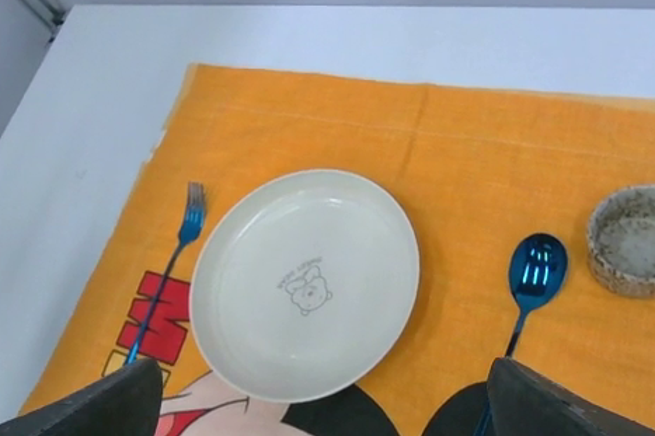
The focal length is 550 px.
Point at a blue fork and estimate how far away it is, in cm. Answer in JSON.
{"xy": [195, 208], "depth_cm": 52.6}
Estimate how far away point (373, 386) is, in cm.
41.5
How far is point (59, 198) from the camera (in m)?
0.60
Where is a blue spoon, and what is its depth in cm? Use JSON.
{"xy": [539, 264], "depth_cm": 38.2}
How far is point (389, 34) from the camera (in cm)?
53.1
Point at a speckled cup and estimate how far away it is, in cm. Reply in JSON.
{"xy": [648, 230], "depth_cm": 38.6}
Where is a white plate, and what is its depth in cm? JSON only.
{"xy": [305, 282], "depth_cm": 46.2}
